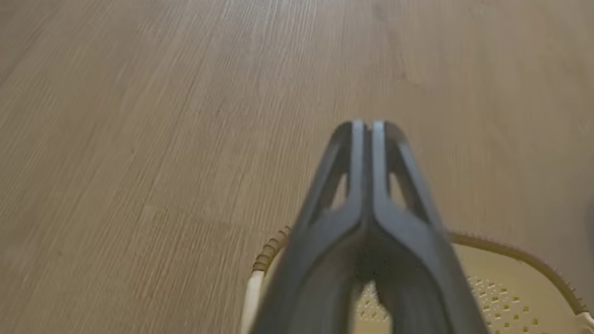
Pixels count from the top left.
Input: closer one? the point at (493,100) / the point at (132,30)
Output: the point at (132,30)
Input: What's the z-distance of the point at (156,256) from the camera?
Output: 57.5cm
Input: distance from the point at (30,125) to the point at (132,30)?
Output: 18.3cm
